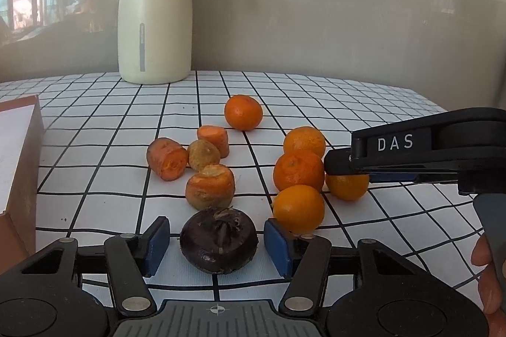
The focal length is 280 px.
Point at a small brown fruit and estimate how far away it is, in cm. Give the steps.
Pixel: (204, 154)
Opposite edges: (188, 159), (216, 148)
Size in the image = √((216 - 188)² + (159 - 148)²) = 30 px
Real size ≈ 2.5 cm
Depth = focal length × real size / size in the image = 280 × 2.5 / 30 = 23.3 cm
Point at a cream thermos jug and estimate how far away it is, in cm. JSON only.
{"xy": [156, 13], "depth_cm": 38.9}
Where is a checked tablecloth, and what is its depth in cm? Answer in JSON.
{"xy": [129, 202], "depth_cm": 19.5}
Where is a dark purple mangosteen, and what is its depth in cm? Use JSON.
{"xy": [219, 241], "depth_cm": 13.7}
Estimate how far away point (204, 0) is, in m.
0.500
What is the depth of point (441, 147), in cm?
8.3
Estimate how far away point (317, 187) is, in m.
0.190
